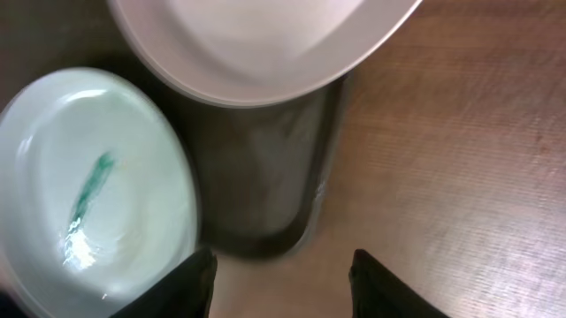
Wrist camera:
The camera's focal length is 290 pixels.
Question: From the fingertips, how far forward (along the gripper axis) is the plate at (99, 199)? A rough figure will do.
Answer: Something like 12 centimetres.

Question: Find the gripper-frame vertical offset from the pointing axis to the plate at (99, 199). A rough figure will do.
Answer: It's 5 centimetres down.

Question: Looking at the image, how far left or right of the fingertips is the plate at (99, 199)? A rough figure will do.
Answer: I'd say 14 centimetres to the left.

